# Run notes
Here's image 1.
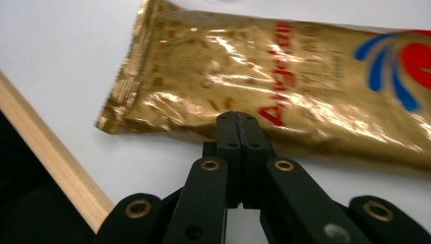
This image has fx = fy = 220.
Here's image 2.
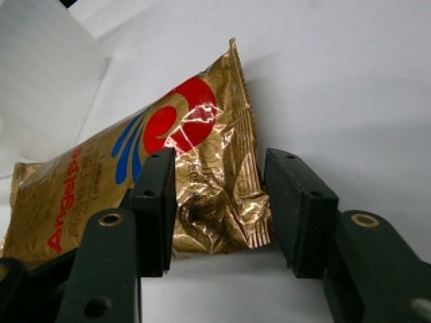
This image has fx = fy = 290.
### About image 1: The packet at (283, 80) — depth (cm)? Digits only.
12.0

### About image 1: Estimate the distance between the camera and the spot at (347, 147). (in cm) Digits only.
10.8

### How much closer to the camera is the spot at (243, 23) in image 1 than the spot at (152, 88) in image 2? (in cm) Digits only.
7.0

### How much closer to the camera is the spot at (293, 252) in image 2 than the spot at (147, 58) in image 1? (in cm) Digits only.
6.0

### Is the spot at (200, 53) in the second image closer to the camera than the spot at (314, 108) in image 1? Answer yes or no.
no

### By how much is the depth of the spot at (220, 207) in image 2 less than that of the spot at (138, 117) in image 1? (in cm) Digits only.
2.8

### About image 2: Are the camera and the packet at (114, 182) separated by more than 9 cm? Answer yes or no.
yes

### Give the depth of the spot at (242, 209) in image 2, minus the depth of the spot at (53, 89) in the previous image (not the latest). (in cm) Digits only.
-5.1

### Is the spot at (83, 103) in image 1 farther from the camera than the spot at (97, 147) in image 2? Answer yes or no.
no

